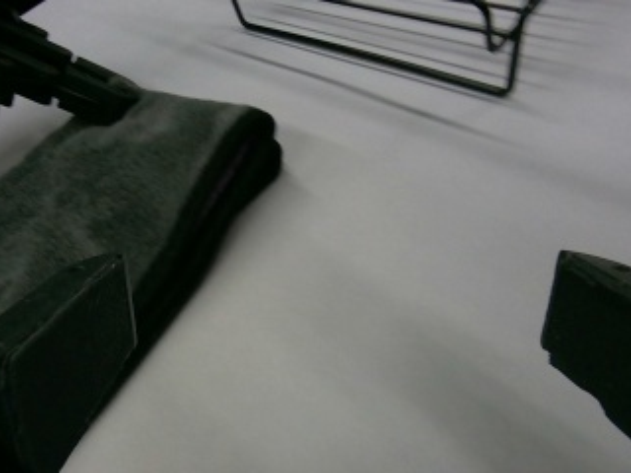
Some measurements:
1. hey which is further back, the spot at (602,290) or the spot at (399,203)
spot at (399,203)
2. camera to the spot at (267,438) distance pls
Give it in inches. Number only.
5.7
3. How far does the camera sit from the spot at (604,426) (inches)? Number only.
5.0
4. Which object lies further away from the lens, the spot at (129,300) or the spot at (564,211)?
spot at (564,211)
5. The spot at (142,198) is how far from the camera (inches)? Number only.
7.5
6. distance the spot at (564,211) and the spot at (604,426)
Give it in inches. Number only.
3.1
